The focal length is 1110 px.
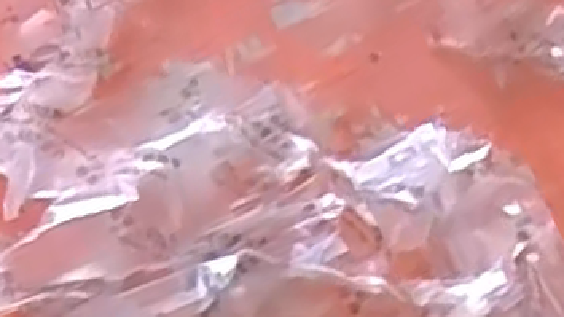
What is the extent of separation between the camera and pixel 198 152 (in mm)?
681

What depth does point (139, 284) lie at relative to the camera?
2.119 feet

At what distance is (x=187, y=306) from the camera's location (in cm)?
62.3

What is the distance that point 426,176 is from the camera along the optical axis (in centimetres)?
62.5

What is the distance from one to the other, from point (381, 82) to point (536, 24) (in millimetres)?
131

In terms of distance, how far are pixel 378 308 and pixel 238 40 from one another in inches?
11.31

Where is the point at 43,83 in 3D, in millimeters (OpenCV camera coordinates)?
(-160, -50, 733)

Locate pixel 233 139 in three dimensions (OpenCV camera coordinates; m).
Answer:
(-0.031, -0.012, 0.693)

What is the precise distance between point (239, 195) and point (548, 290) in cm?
19.2

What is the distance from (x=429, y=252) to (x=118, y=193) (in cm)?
18.9

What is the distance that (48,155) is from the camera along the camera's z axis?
66.5 centimetres

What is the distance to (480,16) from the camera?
2.731 feet

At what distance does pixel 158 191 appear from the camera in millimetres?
659

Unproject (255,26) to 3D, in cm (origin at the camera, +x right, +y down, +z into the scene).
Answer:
(-2.1, -10.3, 86.8)

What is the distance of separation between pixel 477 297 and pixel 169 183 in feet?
0.623

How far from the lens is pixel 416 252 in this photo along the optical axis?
665 mm

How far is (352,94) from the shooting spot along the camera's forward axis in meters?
0.810
